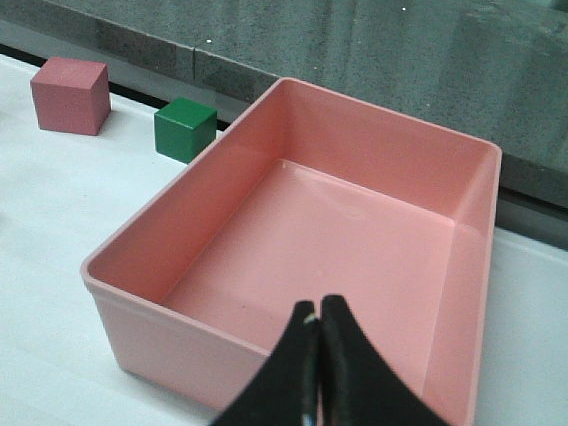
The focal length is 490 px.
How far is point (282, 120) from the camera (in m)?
0.54
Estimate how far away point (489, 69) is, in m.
0.68
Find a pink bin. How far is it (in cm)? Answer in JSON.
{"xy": [160, 336], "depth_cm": 29.9}
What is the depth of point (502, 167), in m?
0.51
